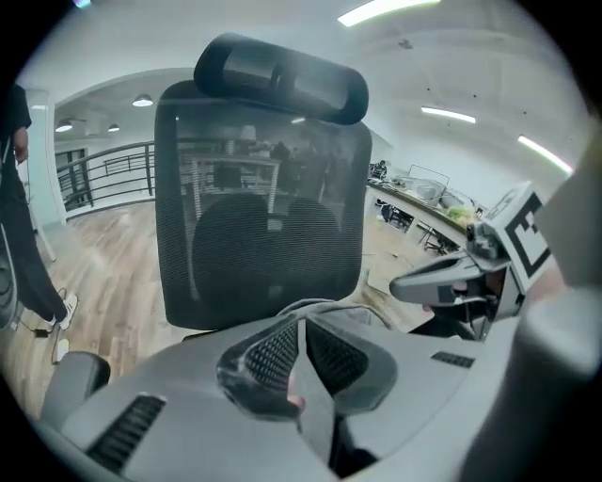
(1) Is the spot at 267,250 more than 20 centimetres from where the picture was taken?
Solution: yes
